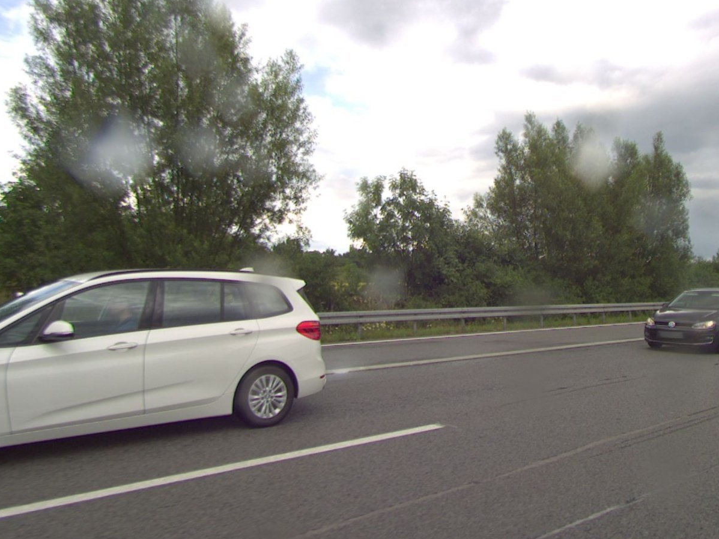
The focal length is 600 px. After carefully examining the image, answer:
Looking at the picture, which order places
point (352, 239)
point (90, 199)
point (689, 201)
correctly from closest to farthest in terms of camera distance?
point (90, 199), point (352, 239), point (689, 201)

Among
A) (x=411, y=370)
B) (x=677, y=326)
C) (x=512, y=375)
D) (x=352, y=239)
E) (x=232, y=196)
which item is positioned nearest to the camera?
(x=512, y=375)

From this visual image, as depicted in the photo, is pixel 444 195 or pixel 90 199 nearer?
pixel 90 199

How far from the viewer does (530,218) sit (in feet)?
91.6

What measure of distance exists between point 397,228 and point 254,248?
24.9 ft

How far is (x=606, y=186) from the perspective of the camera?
87.0ft

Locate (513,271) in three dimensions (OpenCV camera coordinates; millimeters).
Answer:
(6522, 76, 24609)

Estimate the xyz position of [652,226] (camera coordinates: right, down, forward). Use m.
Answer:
(15.71, -2.21, 30.81)

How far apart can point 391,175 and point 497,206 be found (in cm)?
659

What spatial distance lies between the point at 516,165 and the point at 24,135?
2078 centimetres

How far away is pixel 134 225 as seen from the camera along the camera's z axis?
14459 millimetres

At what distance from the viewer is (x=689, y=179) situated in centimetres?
2988

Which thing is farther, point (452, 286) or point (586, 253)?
point (586, 253)

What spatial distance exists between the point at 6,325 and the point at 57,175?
980 cm

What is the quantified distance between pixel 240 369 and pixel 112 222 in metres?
10.7

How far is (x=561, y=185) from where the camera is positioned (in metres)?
25.8

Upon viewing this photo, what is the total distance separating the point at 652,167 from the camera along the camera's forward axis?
3033 cm

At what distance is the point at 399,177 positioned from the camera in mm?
25238

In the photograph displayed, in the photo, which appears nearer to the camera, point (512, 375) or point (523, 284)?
point (512, 375)

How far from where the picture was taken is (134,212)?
47.7ft

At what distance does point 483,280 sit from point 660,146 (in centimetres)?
1386

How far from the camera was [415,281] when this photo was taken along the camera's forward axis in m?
24.4

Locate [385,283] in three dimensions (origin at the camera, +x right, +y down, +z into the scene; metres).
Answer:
(1.06, 0.55, 23.66)
